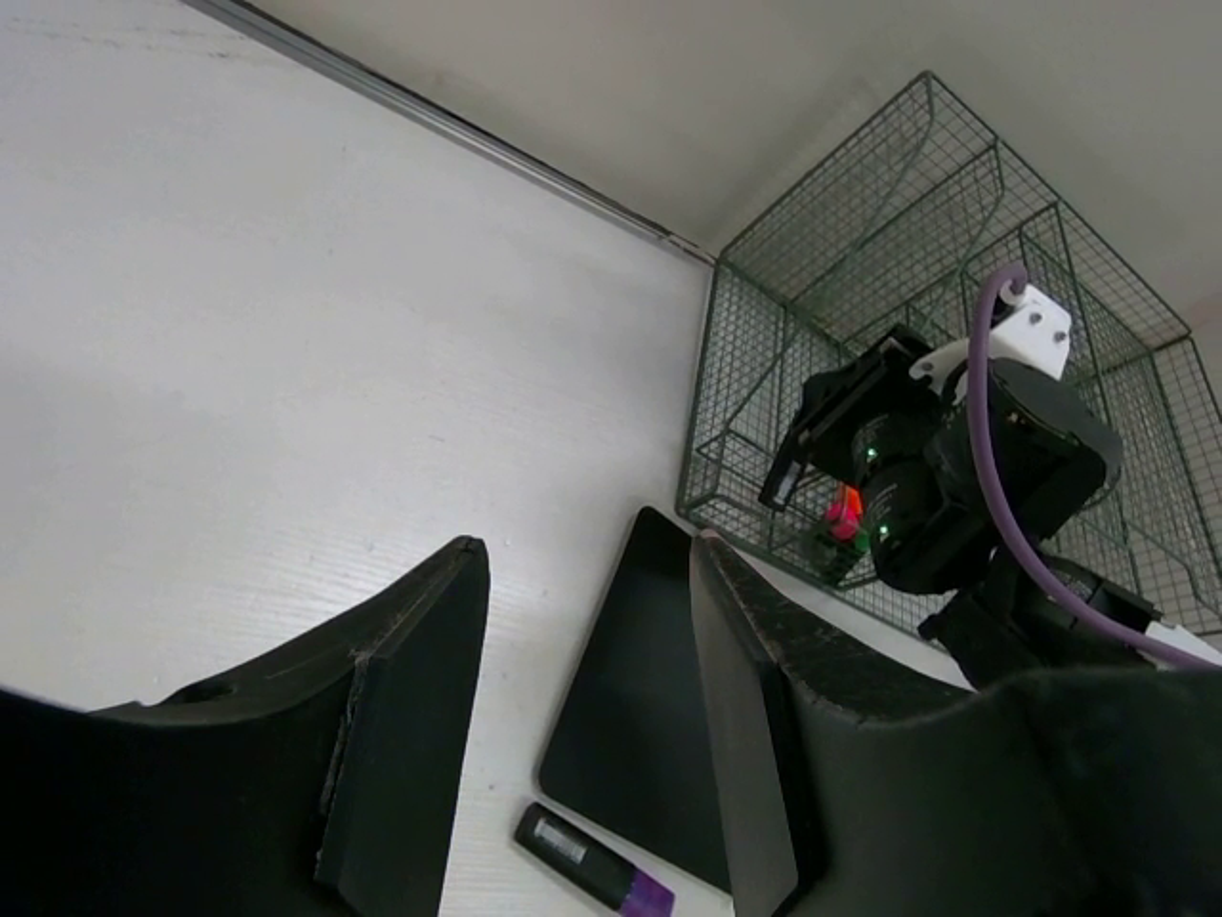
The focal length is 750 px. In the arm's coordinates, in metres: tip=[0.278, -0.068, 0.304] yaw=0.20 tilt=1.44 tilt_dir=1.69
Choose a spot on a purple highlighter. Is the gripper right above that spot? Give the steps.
Purple highlighter: at (558, 841)
Where the gripper would land: (277, 760)
Error right in the picture ≈ 0.153 m
Error up in the picture ≈ -0.031 m
Picture right, in the arm's axes = (cos(yaw), sin(yaw)) = (cos(0.20), sin(0.20)) = (0.980, 0.199)
Picture up, in the arm's axes = (-sin(yaw), cos(yaw)) = (-0.199, 0.980)
Move = error right × picture right + error up × picture up = 0.153 × (0.980, 0.199) + (-0.031) × (-0.199, 0.980) = (0.156, 0.000) m
Target = tip + move = (0.278, -0.068) + (0.156, 0.000) = (0.434, -0.068) m
Length of the move = √(0.156² + 0.000²) = 0.156 m
Lined up (within 0.02 m)? 0.156 ≥ 0.02, so no
